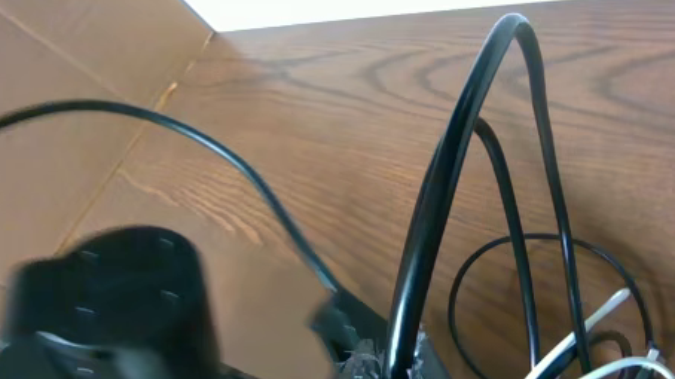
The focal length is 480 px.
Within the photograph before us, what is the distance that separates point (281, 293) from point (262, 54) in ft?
1.537

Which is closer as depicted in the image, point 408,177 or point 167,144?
point 408,177

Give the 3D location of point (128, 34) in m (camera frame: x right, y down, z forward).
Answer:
(-0.373, -0.277, 0.915)

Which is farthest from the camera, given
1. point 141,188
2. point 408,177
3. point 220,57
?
point 220,57

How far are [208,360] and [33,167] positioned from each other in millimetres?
818

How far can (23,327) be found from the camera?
0.529 ft

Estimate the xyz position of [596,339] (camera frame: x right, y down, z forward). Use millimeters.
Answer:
(167, 97, 292)

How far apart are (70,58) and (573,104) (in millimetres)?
813

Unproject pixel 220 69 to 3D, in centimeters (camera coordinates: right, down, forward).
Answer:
(-20.6, -21.4, 89.3)

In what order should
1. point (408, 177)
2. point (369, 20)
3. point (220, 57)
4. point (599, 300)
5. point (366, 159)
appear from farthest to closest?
1. point (220, 57)
2. point (369, 20)
3. point (366, 159)
4. point (408, 177)
5. point (599, 300)

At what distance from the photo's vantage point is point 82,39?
2.854 ft

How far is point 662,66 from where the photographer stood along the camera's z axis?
0.368 metres

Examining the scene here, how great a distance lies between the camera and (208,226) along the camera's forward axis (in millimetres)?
643

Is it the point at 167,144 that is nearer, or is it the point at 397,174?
the point at 397,174

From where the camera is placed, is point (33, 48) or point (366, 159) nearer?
point (366, 159)

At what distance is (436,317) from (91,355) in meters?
0.269

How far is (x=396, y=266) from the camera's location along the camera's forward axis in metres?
0.424

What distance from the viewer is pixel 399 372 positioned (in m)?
0.082

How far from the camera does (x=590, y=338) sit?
0.969 ft

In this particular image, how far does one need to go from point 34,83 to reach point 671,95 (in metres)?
0.899

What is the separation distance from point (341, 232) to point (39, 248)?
65.9 cm

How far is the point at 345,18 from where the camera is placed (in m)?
0.718

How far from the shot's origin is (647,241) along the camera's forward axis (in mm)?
306
